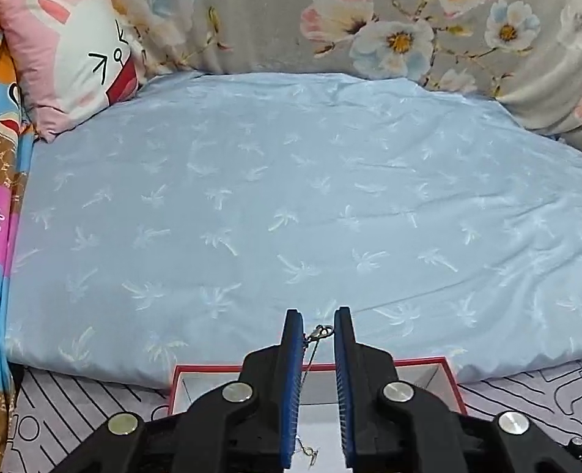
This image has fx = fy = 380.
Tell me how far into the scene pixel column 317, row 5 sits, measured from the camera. about 31.1 inches
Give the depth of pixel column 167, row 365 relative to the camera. about 12.1 inches
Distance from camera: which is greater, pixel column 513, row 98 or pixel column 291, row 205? pixel column 513, row 98
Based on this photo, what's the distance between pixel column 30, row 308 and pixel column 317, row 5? about 33.8 inches
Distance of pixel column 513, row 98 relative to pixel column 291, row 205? about 32.8 inches
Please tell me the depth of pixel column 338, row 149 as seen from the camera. about 26.3 inches
